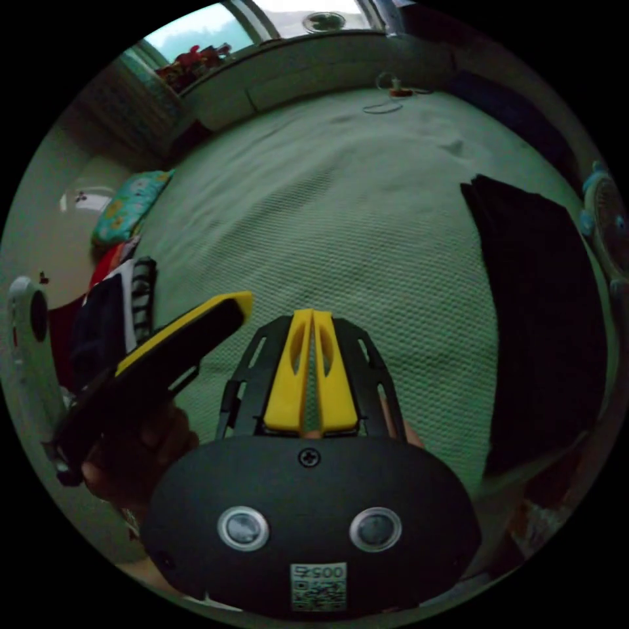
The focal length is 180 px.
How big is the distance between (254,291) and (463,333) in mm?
288

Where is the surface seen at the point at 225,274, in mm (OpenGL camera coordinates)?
(-166, 81, -302)

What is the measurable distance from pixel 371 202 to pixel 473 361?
0.26 meters

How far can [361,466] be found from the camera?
42 millimetres

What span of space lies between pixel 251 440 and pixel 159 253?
2.127ft

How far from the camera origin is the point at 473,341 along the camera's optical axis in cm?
16.4

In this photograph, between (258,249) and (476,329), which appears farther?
(258,249)

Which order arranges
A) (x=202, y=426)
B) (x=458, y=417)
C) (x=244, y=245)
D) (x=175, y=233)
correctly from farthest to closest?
(x=175, y=233)
(x=244, y=245)
(x=202, y=426)
(x=458, y=417)

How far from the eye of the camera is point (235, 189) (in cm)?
37.1

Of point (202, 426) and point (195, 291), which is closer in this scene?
point (202, 426)

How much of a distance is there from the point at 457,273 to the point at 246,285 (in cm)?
30.3

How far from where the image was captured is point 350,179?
27.4 centimetres

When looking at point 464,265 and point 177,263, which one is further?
point 177,263

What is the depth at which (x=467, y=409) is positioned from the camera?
5.91 inches

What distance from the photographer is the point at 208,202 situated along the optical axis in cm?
39.6

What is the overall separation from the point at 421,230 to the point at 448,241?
0.131 ft

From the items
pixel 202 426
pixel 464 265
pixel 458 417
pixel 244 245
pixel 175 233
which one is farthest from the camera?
pixel 175 233

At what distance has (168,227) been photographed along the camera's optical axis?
0.46 m

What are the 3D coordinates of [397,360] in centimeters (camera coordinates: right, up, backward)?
(8.9, -4.6, -18.9)

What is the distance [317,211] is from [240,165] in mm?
403

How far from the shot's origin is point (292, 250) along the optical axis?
0.884 feet

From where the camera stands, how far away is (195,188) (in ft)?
1.56

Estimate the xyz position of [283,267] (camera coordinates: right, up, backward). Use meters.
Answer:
(-0.051, 0.077, -0.266)
